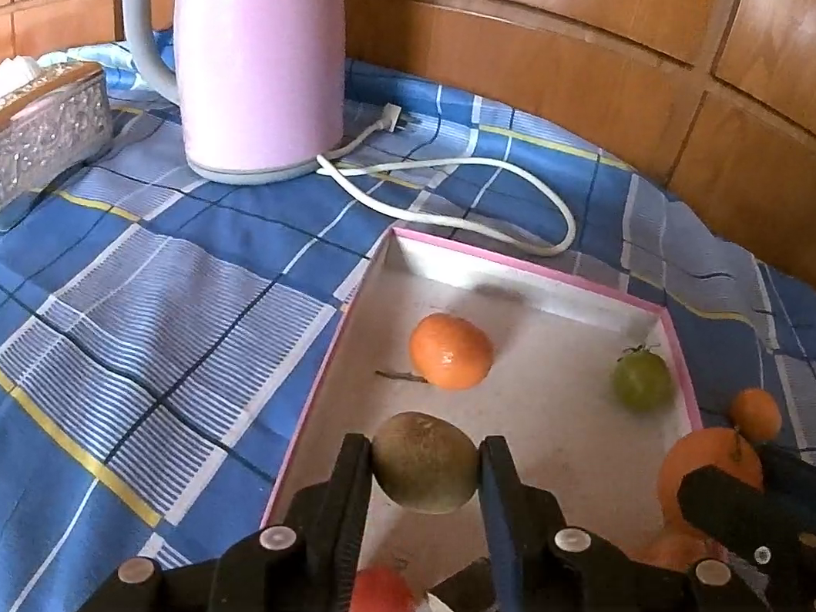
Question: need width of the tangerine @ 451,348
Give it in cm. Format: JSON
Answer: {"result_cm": 4.1}

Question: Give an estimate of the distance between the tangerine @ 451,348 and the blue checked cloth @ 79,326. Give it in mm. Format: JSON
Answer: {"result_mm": 214}

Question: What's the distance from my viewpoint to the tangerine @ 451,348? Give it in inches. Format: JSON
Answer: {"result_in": 8.6}

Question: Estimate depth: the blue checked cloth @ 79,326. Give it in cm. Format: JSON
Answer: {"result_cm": 22.6}

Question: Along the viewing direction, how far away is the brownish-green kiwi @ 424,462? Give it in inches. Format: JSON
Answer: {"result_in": 4.3}

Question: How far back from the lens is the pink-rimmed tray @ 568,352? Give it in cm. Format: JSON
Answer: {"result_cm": 27.4}

